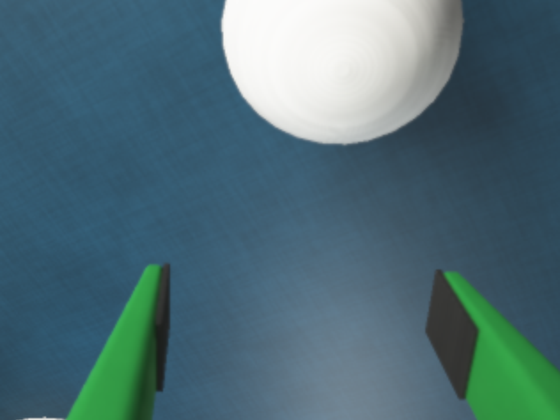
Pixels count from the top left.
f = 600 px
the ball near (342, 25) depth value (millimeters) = 119
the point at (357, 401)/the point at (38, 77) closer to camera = point at (38, 77)
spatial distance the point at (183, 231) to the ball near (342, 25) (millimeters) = 119
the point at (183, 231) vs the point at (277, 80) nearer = point at (277, 80)
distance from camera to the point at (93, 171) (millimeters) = 207
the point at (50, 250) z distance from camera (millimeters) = 229
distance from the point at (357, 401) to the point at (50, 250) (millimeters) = 136
